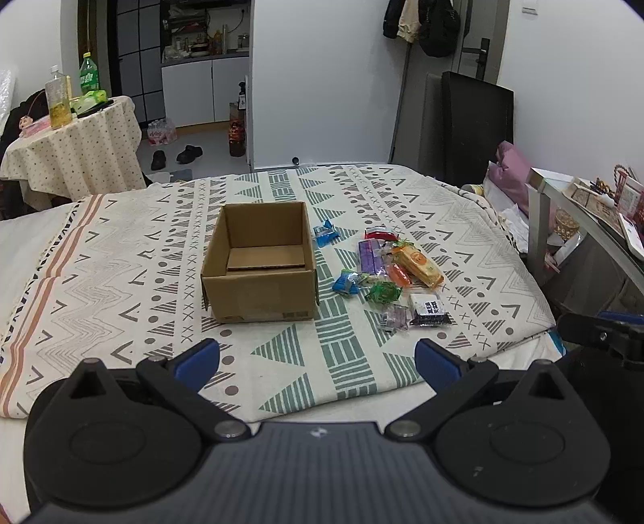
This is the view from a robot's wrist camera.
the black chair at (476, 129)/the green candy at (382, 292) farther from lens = the black chair
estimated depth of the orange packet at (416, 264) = 50.9 cm
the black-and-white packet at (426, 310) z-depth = 44.4 cm
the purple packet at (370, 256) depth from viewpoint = 54.4 cm
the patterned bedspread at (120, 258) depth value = 54.1 cm
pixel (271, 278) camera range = 38.2 cm
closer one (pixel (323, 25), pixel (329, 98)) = pixel (323, 25)
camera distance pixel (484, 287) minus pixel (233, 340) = 10.1 cm
